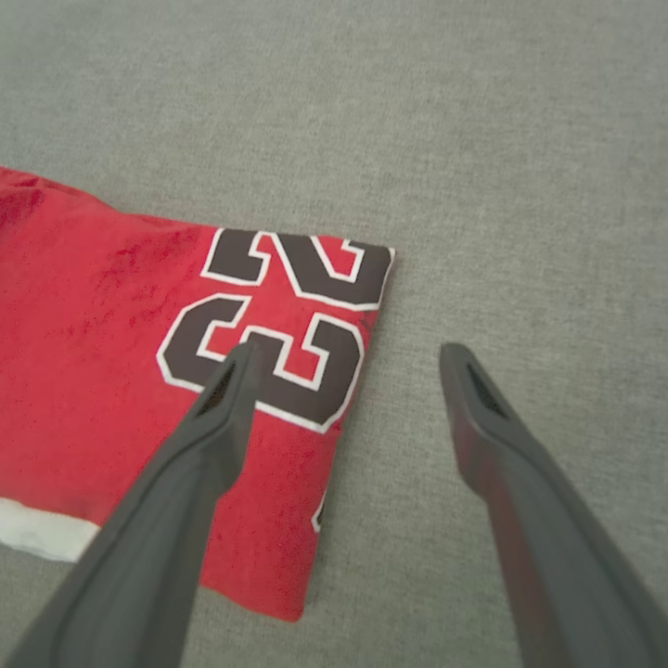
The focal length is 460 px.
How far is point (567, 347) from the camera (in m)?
0.181
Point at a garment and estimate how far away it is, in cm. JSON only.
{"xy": [31, 353], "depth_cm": 19.0}
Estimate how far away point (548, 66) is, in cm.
23.8
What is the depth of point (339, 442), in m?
0.185
